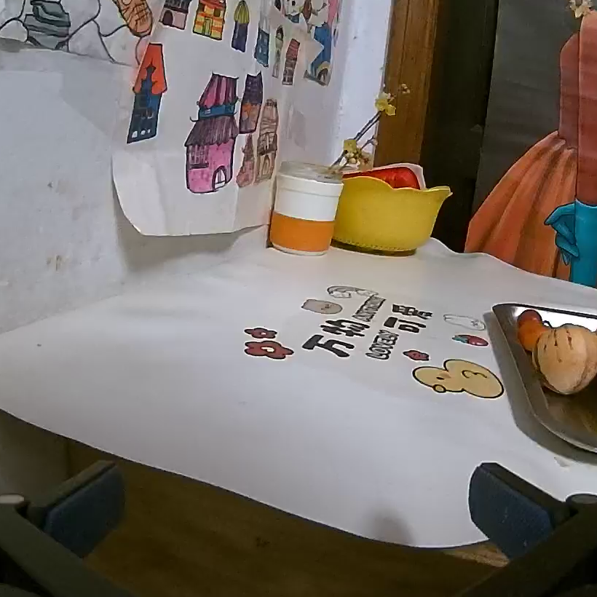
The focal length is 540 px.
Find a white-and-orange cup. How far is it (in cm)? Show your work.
Pixel: (306, 187)
Edges: (274, 204), (335, 213)
Span in pixels = sqrt((335 - 274)^2 + (213 - 204)^2) = 62 px
Actual span ≈ 7.5 cm
Depth = focal length * actual span / span in pixels = 540 * 7.5 / 62 = 65.3 cm
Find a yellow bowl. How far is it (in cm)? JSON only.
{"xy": [378, 217], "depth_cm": 69.3}
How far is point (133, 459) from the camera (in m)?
0.207
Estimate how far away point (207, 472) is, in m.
0.206
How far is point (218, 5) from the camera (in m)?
0.410
